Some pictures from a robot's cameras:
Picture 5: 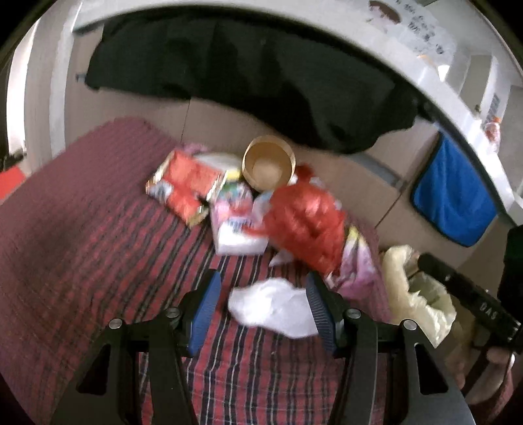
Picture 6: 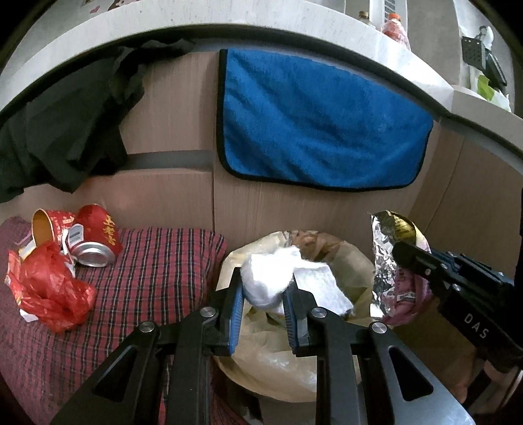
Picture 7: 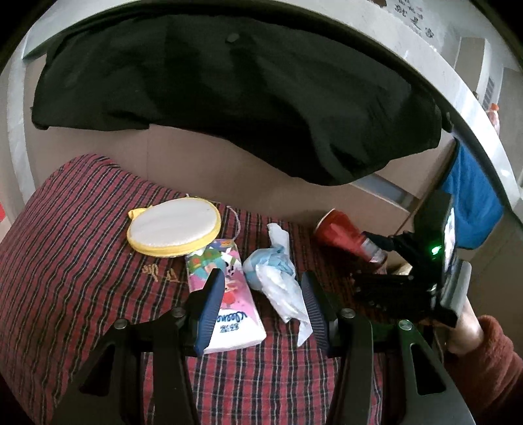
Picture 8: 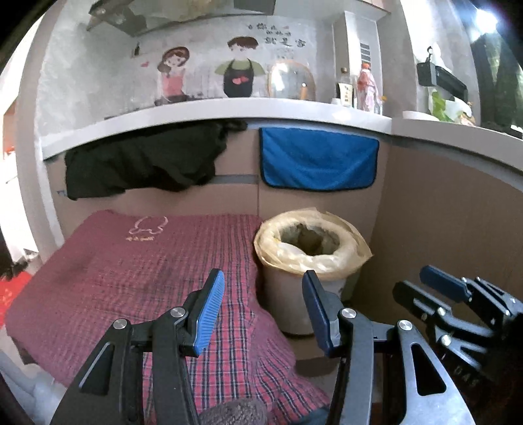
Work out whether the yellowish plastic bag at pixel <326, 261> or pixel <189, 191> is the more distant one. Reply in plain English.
Pixel <189, 191> is further away.
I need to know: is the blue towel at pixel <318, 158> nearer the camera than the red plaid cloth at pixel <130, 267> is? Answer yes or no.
No
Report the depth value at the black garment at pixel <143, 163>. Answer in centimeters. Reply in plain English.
About 47.9 cm from the camera.
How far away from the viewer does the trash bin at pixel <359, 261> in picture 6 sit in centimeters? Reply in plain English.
I'd say 27.3 cm.
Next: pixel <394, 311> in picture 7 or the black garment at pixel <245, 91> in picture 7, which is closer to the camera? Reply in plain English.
Going with pixel <394, 311> in picture 7.
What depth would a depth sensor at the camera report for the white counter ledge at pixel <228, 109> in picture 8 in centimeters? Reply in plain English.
Approximately 44.8 cm.
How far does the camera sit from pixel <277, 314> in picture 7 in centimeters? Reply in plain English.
Looks like 18.8 cm.
